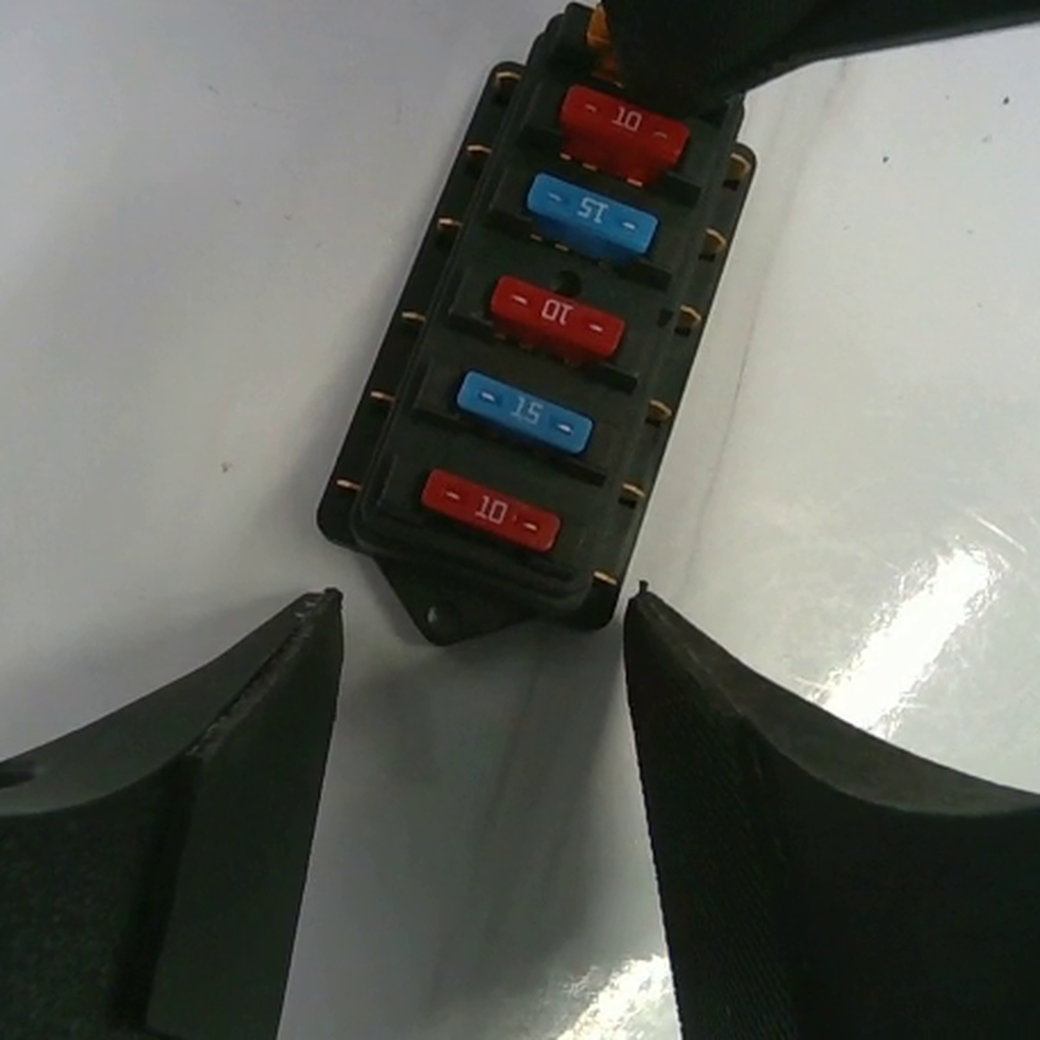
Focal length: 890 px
### Report the depth value at the fuse box @ (540,335). (in millimeters)
133

### how long the fuse box @ (540,335) is? (in millimeters)
90

### Looking at the fuse box @ (540,335), how wide is it? (in millimeters)
49

